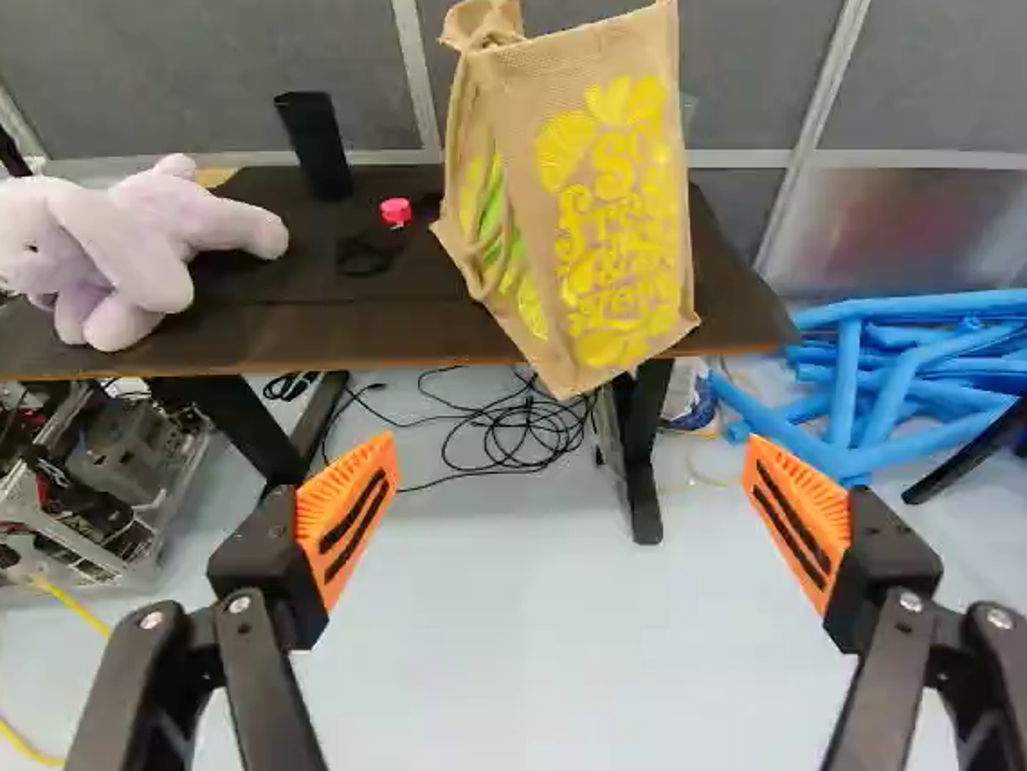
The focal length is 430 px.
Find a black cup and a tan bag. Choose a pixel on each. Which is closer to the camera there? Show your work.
Black cup: at (312, 141), depth ≈ 72.5 cm
Tan bag: at (602, 217), depth ≈ 38.0 cm
Comparison: 38.0 < 72.5
Closer: tan bag
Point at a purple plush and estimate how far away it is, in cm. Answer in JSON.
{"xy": [123, 251], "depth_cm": 48.3}
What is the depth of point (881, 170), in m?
1.082
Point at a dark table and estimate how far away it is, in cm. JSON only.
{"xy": [231, 316], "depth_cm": 56.3}
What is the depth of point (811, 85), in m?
0.956
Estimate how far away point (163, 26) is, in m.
0.810
